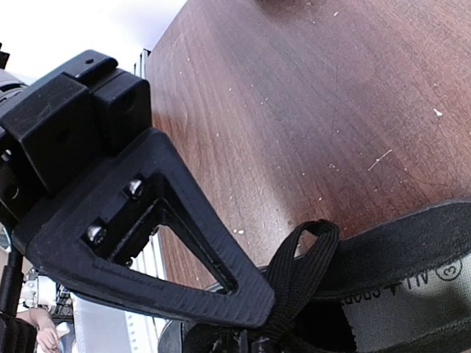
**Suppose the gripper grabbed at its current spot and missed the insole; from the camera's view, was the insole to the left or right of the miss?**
right

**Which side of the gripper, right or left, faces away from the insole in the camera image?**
left

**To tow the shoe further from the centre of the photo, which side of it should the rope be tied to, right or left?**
right

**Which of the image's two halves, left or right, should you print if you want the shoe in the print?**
right

